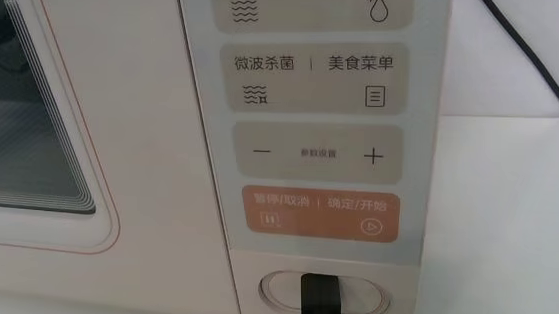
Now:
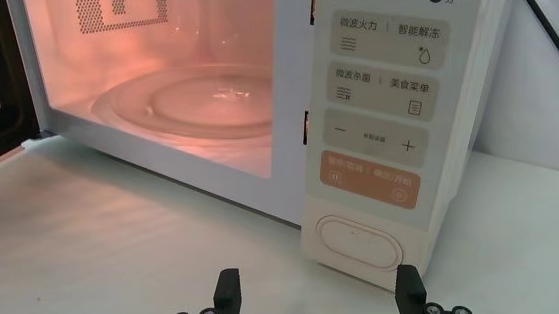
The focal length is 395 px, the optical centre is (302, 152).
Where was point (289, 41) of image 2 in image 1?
[144, 25]
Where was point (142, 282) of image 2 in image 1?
out of view
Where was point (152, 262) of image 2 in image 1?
out of view
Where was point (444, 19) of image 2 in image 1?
out of view
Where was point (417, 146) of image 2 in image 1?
[387, 154]
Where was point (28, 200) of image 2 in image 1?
out of view
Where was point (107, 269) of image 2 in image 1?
out of view
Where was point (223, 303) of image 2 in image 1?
on the gripper
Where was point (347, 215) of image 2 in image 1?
[300, 266]
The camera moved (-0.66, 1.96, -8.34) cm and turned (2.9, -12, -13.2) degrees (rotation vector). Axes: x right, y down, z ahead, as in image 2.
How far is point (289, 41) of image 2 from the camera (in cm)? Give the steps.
In image 1: (144, 25)
Lens distortion: small
Without the rotation = (144, 25) rotated by (-2.9, 12, 13.2) degrees = (263, 31)
Parallax in x = 263 − 289 = -26 px
Pixels from centre = 263 − 302 = -39 px
Depth = (focal length × move right − pixels from centre × move ahead) / parallax = (395 × (-0.66) − (-39) × (-8.34)) / (-26) = (-260.7 − 325.26) / (-26) = -585.96 / (-26) = 22.5 cm
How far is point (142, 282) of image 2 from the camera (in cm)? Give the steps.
In image 1: out of view, so can't triangulate
Estimated depth ≈ 26.7 cm
